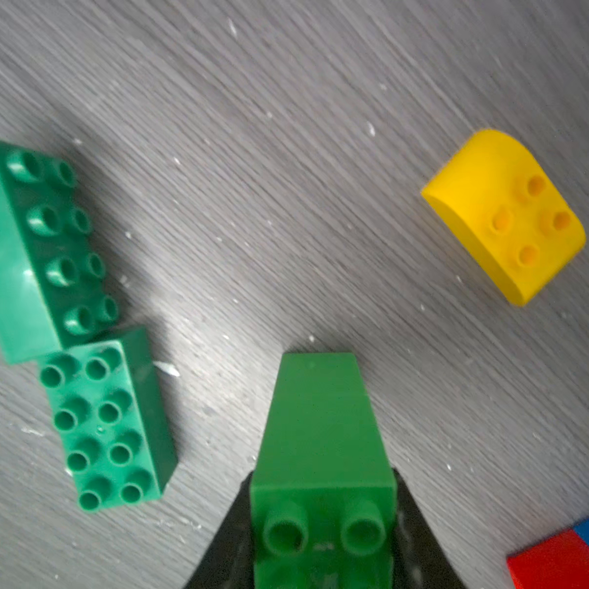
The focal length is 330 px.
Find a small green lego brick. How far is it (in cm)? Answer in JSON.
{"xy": [99, 379], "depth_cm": 11.8}
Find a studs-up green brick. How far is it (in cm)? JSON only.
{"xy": [21, 227], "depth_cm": 10.0}
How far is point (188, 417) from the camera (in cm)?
14.6
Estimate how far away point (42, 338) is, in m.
0.11
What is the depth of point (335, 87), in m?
0.13
